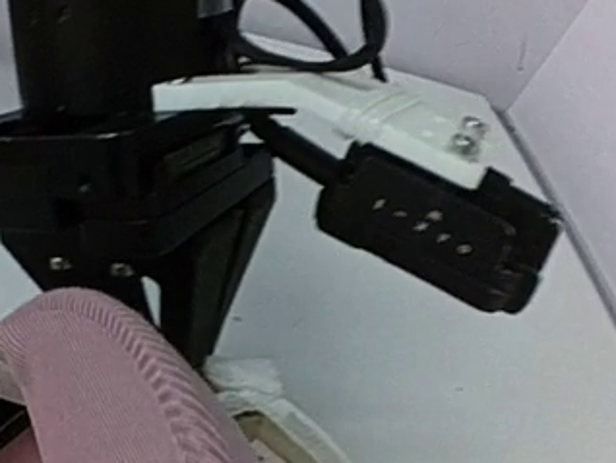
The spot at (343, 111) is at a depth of 5.4 inches.
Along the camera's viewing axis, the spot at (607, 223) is 26.0 inches out.
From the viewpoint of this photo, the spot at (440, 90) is 28.8 inches away.
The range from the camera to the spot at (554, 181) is 28.9 inches.
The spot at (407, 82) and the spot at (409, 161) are 23.6 inches apart.
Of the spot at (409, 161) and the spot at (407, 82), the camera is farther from the spot at (407, 82).
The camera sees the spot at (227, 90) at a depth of 5.6 inches.
